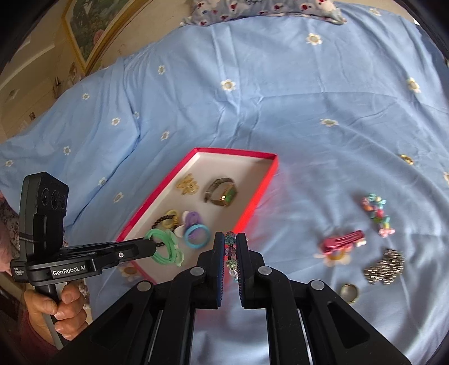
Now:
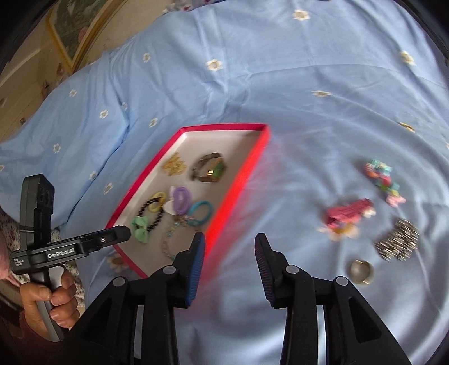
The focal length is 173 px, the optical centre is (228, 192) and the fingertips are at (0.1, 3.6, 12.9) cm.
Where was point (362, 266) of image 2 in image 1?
[351, 288]
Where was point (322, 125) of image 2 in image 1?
[326, 157]
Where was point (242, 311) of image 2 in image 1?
[247, 320]
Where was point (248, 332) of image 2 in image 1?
[252, 337]
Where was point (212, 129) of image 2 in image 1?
[225, 153]
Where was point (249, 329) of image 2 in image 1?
[254, 335]
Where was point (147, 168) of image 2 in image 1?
[161, 184]
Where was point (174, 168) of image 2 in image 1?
[187, 188]
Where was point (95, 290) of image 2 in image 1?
[106, 297]
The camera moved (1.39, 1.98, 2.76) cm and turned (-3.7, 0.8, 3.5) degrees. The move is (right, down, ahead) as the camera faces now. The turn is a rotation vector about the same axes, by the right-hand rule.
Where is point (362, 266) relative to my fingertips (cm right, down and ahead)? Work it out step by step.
Same point in image 1: (351, 288)
Lens distortion: too large to triangulate
Estimated depth ≈ 11.0 cm
Right of the camera ≈ 12.2 cm
Down from the camera ≈ 6.8 cm
From the fingertips = (right, down, depth) - fingertips = (12.2, 6.8, 11.0) - (0.1, 3.6, 12.9) = (12.1, 3.2, -1.9) cm
If I closed now, would that point be between the fingertips? no
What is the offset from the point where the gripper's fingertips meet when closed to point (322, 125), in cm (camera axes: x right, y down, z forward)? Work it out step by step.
Same point in image 1: (326, 157)
Lens distortion: too large to triangulate
Estimated depth ≈ 24.0 cm
Right of the camera ≈ 15.6 cm
Down from the camera ≈ -11.0 cm
From the fingertips = (right, down, depth) - fingertips = (15.6, -11.0, 24.0) - (0.1, 3.6, 12.9) = (15.5, -14.6, 11.1) cm
If I closed now, would that point be between the fingertips? no
